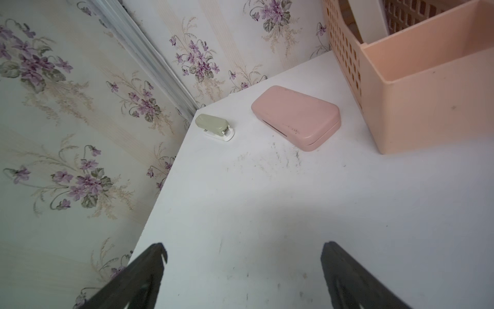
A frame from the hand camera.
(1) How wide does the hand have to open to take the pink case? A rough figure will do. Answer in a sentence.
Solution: That'd be about 71 mm.
